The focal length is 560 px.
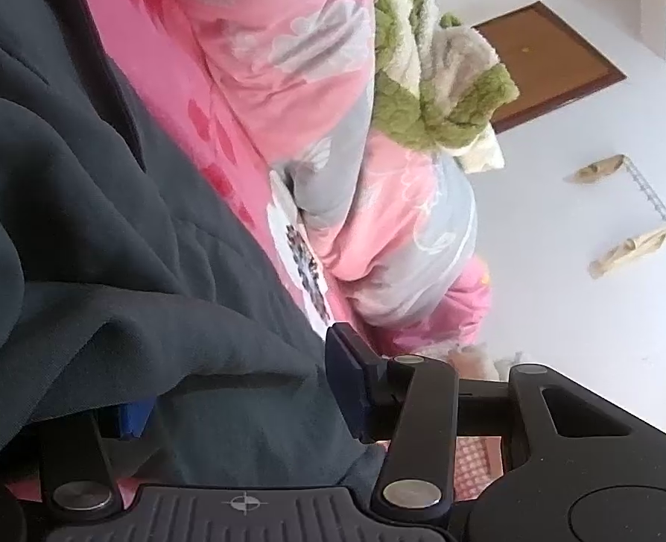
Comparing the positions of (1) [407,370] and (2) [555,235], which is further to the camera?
(2) [555,235]

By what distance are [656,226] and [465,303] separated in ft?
4.209

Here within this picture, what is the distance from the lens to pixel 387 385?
0.107 m

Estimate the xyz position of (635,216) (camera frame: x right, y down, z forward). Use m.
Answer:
(1.166, -0.171, 1.917)

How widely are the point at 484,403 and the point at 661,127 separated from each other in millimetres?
2535

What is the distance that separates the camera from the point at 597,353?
1710mm

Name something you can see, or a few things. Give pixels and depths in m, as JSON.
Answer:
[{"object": "green fleecy blanket", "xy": [425, 63], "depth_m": 0.633}]

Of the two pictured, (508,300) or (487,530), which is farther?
(508,300)

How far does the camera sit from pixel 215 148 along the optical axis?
1.505 ft

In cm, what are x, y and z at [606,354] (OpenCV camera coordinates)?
(91.4, 29.4, 169.7)

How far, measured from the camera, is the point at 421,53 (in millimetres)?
636

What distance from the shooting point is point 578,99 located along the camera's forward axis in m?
2.304

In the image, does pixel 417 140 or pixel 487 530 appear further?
pixel 417 140

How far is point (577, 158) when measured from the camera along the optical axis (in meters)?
2.136

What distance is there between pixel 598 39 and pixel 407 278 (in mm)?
2380

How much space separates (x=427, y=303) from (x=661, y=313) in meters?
1.227

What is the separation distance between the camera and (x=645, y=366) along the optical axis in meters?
1.632

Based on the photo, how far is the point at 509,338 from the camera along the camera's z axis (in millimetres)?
1838
